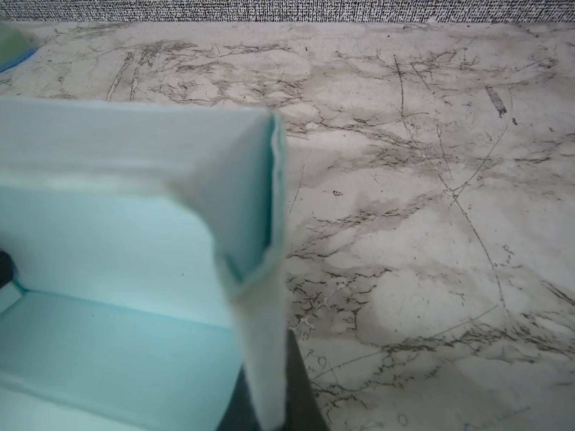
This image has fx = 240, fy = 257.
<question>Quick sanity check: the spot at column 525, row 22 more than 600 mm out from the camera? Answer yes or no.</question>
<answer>no</answer>
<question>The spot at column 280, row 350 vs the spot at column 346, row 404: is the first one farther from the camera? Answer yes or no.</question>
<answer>no</answer>
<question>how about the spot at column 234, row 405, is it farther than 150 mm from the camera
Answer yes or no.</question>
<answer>no</answer>
